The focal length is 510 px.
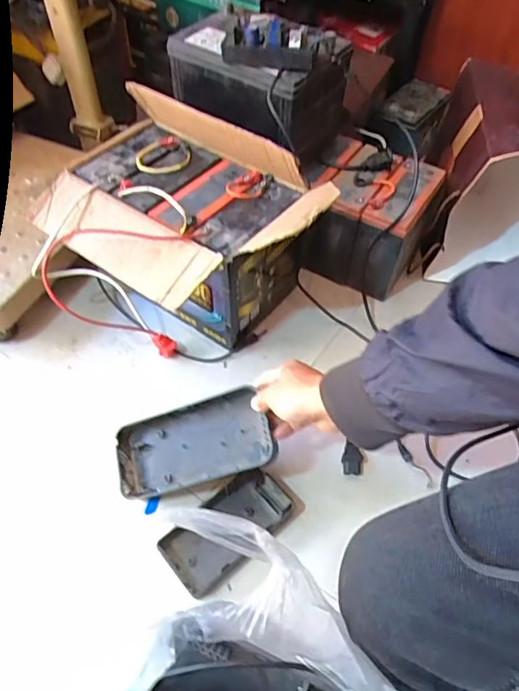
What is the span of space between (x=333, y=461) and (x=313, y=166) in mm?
480

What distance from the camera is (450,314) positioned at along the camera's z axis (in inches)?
14.16

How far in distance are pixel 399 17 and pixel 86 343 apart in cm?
87.2

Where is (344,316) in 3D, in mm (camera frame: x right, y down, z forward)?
(145, -49, 869)

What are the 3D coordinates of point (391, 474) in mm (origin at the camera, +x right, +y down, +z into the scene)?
(182, 179, 708)

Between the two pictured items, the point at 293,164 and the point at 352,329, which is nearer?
the point at 293,164

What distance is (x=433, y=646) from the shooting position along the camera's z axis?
332mm

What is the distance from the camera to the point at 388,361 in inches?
16.38

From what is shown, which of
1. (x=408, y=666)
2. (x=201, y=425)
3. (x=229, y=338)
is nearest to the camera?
(x=408, y=666)

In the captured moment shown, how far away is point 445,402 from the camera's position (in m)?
0.382

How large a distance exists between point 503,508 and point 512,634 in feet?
0.250

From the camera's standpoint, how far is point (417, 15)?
1.017m

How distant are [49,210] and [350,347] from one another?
50.9 cm

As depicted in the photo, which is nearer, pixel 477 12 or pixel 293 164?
pixel 293 164

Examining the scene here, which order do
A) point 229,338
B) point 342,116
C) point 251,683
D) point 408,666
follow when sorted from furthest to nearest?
point 342,116 → point 229,338 → point 251,683 → point 408,666

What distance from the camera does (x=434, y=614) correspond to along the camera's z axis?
33.2cm

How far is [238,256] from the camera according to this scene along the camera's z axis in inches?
26.12

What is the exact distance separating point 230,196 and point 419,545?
535 mm

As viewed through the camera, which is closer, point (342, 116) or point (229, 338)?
point (229, 338)

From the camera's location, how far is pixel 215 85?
2.536ft

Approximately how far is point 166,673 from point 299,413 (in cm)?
27.6

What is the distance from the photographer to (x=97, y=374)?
78.3cm

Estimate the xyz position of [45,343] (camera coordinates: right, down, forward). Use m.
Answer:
(-0.342, -0.003, 0.818)
